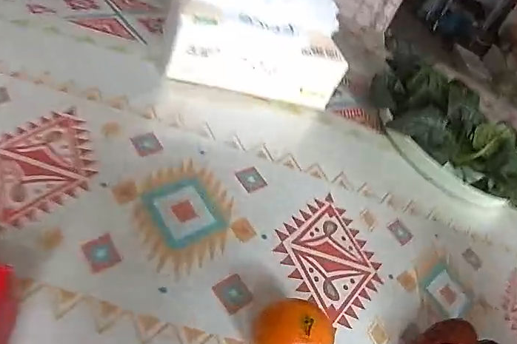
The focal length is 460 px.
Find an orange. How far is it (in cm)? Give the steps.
Position in the image: (294, 336)
Endpoints: (252, 336), (335, 336)
Apparent span = 335 - 252 = 83 px
Physical span ~ 3.8 cm
Depth = focal length * physical span / apparent span = 460 * 3.8 / 83 = 21.1 cm
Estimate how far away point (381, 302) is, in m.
0.277
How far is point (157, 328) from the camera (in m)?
0.203
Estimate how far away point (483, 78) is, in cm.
299.7
